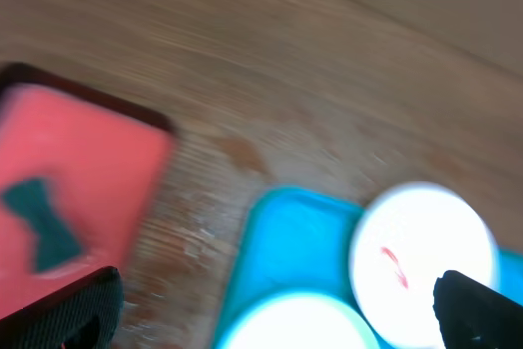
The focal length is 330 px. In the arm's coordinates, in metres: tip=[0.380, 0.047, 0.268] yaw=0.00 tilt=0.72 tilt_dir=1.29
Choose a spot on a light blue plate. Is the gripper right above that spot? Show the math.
Light blue plate: at (301, 222)
Where the gripper would land: (218, 255)
Error right in the picture ~ 0.094 m
Error up in the picture ~ 0.038 m
Picture right, in the arm's axes = (cos(yaw), sin(yaw)) = (cos(0.00), sin(0.00)) = (1.000, 0.000)
Picture up, in the arm's axes = (-sin(yaw), cos(yaw)) = (0.000, 1.000)
Move = error right * picture right + error up * picture up = 0.094 * (1.000, 0.000) + 0.038 * (0.000, 1.000) = (0.094, 0.038) m
Target = tip + move = (0.380, 0.047) + (0.094, 0.038) = (0.474, 0.085) m
Length of the move = sqrt(0.094**2 + 0.038**2) = 0.101 m
Lined up (within 0.02 m)? 0.101 >= 0.02, so no
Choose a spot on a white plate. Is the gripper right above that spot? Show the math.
White plate: at (423, 237)
Where the gripper would land: (218, 255)
Error right in the picture ~ 0.248 m
Error up in the picture ~ 0.022 m
Picture right, in the arm's axes = (cos(yaw), sin(yaw)) = (cos(0.00), sin(0.00)) = (1.000, 0.000)
Picture up, in the arm's axes = (-sin(yaw), cos(yaw)) = (0.000, 1.000)
Move = error right * picture right + error up * picture up = 0.248 * (1.000, 0.000) + 0.022 * (0.000, 1.000) = (0.248, 0.022) m
Target = tip + move = (0.380, 0.047) + (0.248, 0.022) = (0.628, 0.069) m
Length of the move = sqrt(0.248**2 + 0.022**2) = 0.249 m
Lined up (within 0.02 m)? 0.249 >= 0.02, so no
